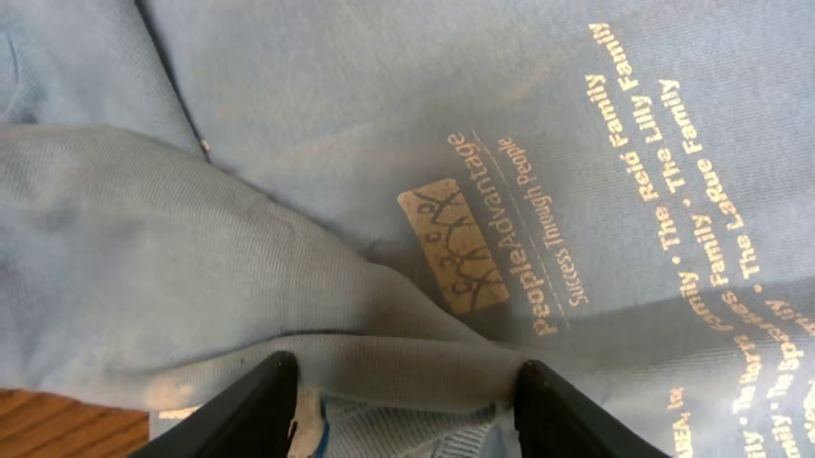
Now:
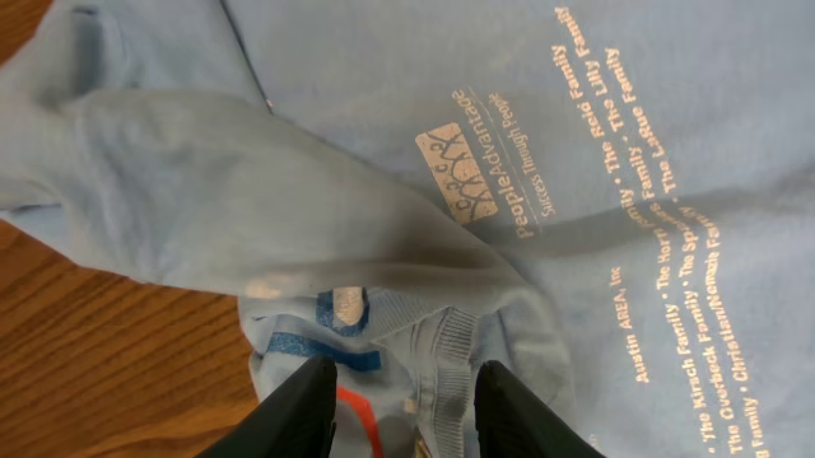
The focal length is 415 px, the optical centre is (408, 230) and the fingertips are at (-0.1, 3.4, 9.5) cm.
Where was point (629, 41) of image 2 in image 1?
[693, 70]
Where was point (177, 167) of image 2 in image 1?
[55, 231]
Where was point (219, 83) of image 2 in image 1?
[133, 118]
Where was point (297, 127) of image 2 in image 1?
[238, 179]
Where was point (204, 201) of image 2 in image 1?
[95, 278]
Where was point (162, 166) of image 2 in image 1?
[32, 230]
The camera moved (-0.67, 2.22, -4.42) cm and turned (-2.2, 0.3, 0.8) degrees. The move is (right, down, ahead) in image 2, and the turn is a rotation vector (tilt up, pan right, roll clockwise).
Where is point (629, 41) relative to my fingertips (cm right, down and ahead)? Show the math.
In image 1: (693, 70)
Lens distortion: small
Without the rotation = (693, 70) rotated by (2.2, -0.3, -0.8) degrees = (692, 48)
Shift in x = 692 - 629 = 63 px
Pixels from centre = 692 - 408 = 284 px
Depth = (focal length * move right - pixels from centre * move ahead) / shift = (415 * (-0.67) - 284 * (-4.42)) / 63 = (-278.05 - (-1255.28)) / 63 = 977.23 / 63 = 15.5 cm
Right of the camera = (x - centre x) * depth / focal length = (629 - 408) * 15.5 / 415 = 8.3 cm
Down from the camera = (y - centre y) * depth / focal length = (41 - 230) * 15.5 / 415 = -7.1 cm
From the fingertips = (right, down, depth) - fingertips = (8.3, -7.1, 15.5) - (-0.1, 3.4, 9.5) = (8.4, -10.5, 6.0) cm
Between the fingers? no
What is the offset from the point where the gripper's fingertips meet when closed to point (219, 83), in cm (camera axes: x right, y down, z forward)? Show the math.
In image 1: (133, 118)
Lens distortion: small
Without the rotation = (133, 118) rotated by (2.2, -0.3, -0.8) degrees = (125, 104)
Shift in x = 125 - 219 = -94 px
Pixels from centre = 125 - 408 = -283 px
Depth = (focal length * move right - pixels from centre * move ahead) / shift = (415 * (-0.67) - (-283) * (-4.42)) / (-94) = (-278.05 - 1250.86) / (-94) = -1528.91 / (-94) = 16.3 cm
Right of the camera = (x - centre x) * depth / focal length = (219 - 408) * 16.3 / 415 = -7.4 cm
Down from the camera = (y - centre y) * depth / focal length = (83 - 230) * 16.3 / 415 = -5.8 cm
From the fingertips = (right, down, depth) - fingertips = (-7.4, -5.8, 16.3) - (-0.1, 3.4, 9.5) = (-7.3, -9.2, 6.8) cm
Between the fingers? no
